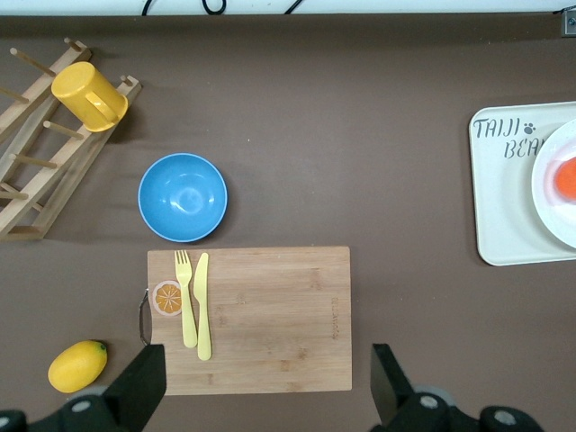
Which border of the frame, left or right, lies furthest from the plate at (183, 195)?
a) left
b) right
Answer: b
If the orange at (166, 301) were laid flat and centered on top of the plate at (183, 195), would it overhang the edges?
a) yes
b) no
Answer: b
